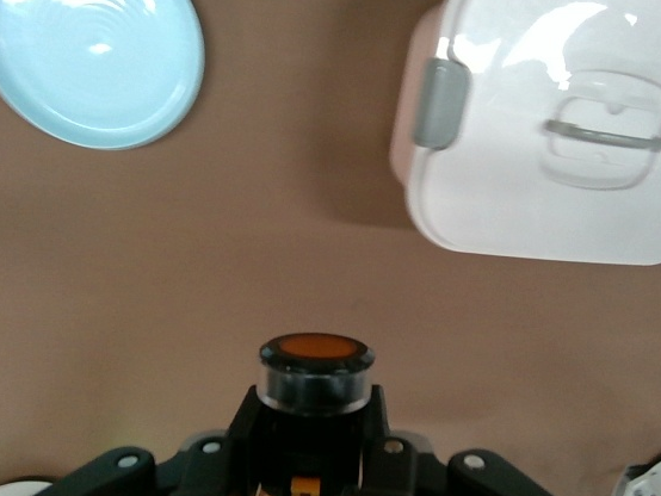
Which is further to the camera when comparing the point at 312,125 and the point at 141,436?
the point at 141,436

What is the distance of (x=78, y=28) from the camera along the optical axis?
1.365 feet

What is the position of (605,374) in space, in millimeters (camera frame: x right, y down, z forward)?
(430, 199, 704)

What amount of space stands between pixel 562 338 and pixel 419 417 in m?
0.24

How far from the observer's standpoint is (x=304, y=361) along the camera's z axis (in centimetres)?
13.8

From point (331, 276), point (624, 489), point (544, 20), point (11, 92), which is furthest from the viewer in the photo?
point (624, 489)

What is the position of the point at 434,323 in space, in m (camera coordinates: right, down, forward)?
(0.139, 0.101, 0.609)

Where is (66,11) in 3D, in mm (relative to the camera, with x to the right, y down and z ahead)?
(-232, -208, 410)

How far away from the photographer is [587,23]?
34.8cm

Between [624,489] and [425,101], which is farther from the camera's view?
[624,489]

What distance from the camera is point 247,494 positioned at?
0.411 feet

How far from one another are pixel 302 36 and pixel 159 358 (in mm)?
398

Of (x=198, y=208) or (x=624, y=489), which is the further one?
(x=624, y=489)

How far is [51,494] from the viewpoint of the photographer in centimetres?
9.9

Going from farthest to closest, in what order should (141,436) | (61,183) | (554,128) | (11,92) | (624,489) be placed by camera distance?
1. (624,489)
2. (141,436)
3. (61,183)
4. (11,92)
5. (554,128)

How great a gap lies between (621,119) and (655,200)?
92mm

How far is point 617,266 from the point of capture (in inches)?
24.70

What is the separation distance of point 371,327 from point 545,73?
0.36 meters

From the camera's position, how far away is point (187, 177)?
0.49 metres

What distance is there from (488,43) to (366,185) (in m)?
0.22

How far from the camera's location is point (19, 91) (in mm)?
422

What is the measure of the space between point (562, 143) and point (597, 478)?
2.308 ft

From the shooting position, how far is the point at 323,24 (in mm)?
455
